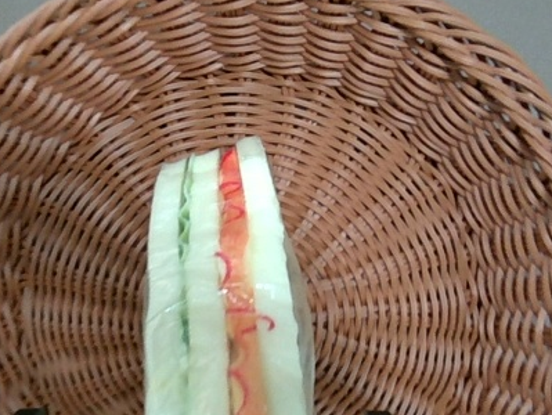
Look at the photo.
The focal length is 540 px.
Question: Work out how far pixel x=96, y=101 is from the sandwich located at x=227, y=358. [centimetres] Just the number.
Answer: 13.5

Question: Which is closer: pixel x=47, y=358, the sandwich located at x=227, y=358?
Answer: sandwich located at x=227, y=358

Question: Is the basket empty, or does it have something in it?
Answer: The basket has something in it.

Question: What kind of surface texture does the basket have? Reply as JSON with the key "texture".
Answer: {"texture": "woven"}

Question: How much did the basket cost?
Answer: The photo doesn't show the basket's price, so I can't tell.

Question: Check whether the distance from the camera to pixel x=219, y=358 exceeds 40 cm.
Answer: No

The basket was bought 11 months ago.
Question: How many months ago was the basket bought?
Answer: The basket was bought 11 months ago.

Question: What is the distance between the camera and pixel x=228, y=253 (centimetres)? Just the number.
Answer: 18.0

